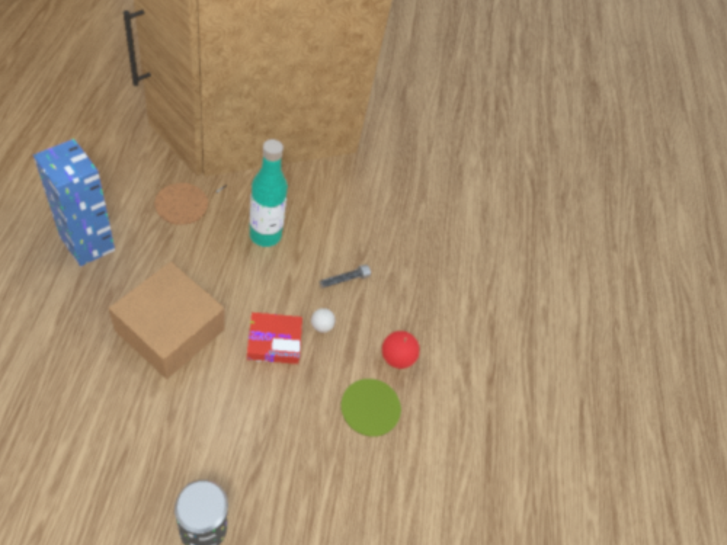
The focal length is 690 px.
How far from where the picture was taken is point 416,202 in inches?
53.68

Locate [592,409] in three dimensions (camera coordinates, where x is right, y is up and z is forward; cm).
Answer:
(38.5, -23.0, 117.6)

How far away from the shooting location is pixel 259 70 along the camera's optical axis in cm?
114.0

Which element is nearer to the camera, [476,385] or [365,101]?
[476,385]

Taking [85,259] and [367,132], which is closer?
[85,259]

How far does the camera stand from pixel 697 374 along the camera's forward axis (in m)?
1.251

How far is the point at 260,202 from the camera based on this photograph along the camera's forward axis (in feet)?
3.750

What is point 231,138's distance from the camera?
125.1 centimetres

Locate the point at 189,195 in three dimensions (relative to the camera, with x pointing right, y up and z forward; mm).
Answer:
(-325, 144, 1275)

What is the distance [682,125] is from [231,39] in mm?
1110

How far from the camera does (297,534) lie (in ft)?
3.229

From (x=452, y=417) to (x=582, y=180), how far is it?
0.641 m

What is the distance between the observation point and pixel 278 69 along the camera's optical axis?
1.152 m

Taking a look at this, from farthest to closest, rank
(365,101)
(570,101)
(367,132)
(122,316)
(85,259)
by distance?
(570,101)
(367,132)
(365,101)
(85,259)
(122,316)

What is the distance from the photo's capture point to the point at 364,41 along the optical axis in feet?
3.829

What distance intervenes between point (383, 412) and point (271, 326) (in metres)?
0.228

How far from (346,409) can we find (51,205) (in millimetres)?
576
